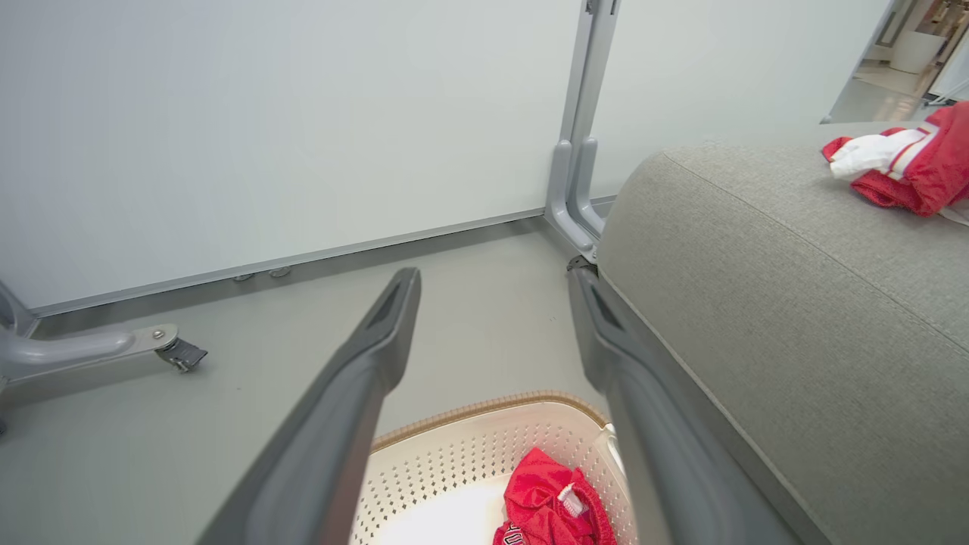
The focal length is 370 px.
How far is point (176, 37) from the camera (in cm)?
43.0
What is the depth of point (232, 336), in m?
0.620
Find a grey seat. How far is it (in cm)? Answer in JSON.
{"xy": [796, 286], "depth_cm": 34.8}
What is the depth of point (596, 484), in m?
0.399
